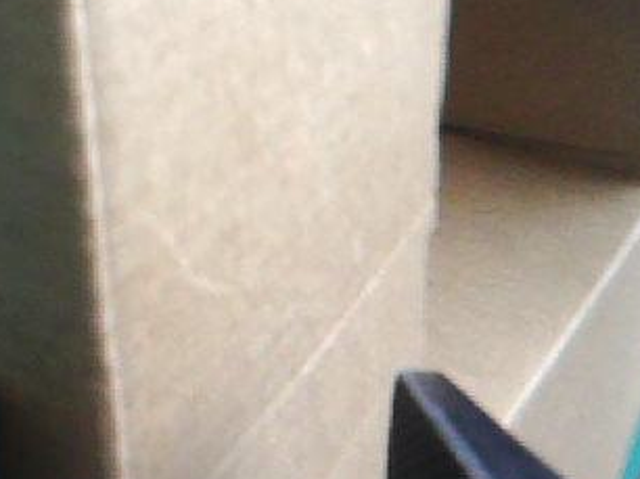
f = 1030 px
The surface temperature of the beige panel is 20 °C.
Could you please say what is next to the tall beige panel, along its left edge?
A dark, greenish-grey area is next to the left edge of the tall beige panel.
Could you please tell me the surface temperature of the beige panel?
The surface temperature of the beige panel is 20 °C.
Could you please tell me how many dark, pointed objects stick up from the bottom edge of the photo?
Just one.
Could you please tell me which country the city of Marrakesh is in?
Marrakesh is in Morocco.
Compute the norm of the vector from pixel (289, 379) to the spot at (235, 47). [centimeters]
5.2
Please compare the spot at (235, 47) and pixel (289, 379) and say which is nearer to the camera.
spot at (235, 47)
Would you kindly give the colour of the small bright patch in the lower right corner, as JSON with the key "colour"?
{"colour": "teal"}
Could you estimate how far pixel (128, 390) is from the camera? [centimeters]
11.0
